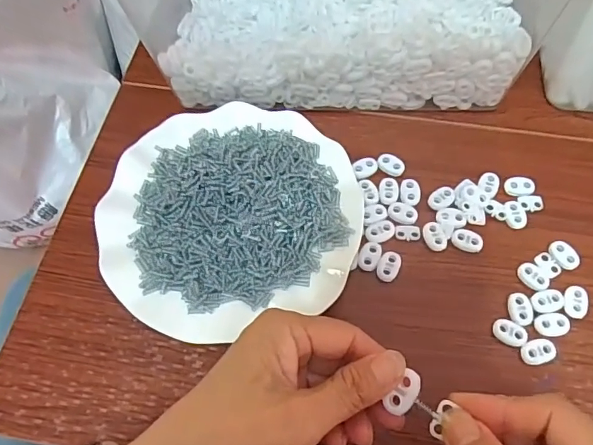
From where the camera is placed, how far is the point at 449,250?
34.9 centimetres

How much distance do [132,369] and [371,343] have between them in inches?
6.97

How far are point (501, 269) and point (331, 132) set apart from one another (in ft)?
0.565

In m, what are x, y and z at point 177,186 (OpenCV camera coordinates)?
(-0.087, -0.026, 0.355)

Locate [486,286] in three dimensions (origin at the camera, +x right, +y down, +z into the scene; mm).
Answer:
(136, 46, 335)

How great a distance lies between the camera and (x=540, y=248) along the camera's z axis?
34.4cm

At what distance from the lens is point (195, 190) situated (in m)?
0.356

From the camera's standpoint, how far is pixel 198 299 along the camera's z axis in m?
0.326

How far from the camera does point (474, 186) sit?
361mm

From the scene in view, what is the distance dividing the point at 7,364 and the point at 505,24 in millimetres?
431

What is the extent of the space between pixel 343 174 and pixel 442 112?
116mm

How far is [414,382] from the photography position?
0.228 metres

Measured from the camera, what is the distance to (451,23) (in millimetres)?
359

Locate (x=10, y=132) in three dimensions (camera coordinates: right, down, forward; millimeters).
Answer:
(-413, -130, 713)

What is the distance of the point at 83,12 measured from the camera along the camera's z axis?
0.796m

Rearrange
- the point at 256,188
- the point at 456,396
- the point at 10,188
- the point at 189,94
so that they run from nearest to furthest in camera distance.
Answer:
the point at 456,396 < the point at 256,188 < the point at 189,94 < the point at 10,188

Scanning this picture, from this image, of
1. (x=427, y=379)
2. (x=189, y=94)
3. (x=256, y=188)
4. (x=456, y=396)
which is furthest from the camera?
(x=189, y=94)

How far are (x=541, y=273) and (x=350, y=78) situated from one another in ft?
0.669

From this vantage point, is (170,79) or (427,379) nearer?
(427,379)

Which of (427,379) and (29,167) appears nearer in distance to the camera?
(427,379)

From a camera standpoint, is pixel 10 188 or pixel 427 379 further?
pixel 10 188

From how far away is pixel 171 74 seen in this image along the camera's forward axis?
38.0 cm

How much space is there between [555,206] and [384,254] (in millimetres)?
140
